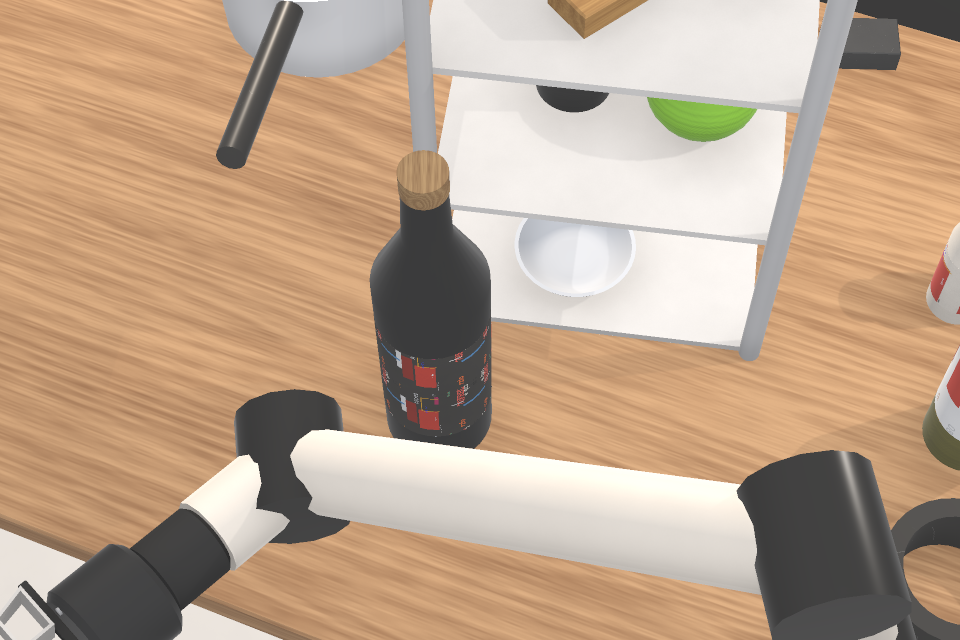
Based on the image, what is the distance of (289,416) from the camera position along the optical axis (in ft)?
3.36

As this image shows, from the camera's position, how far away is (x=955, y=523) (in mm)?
1113

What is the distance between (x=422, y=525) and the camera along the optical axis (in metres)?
0.95

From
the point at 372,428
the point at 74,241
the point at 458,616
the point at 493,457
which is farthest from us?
the point at 74,241

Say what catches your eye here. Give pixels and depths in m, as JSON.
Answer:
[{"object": "bottle", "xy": [433, 315], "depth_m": 1.014}, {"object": "bowl", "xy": [573, 256], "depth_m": 1.256}]

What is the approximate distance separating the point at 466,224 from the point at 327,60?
0.19m

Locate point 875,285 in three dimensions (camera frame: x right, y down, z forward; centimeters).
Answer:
(29.9, -2.6, 125.2)

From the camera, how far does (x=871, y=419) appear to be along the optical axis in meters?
1.20

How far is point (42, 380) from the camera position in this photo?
121.8 cm

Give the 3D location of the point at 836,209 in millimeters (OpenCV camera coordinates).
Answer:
(277, -86, 1287)

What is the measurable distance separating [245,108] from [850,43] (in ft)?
1.63

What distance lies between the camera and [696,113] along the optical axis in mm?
1087

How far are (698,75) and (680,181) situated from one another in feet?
0.48

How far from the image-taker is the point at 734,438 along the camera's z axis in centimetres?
118.8

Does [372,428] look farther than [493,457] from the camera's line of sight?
Yes

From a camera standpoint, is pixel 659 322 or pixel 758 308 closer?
pixel 758 308

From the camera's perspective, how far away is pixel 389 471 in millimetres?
957

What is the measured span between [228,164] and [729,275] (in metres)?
0.38
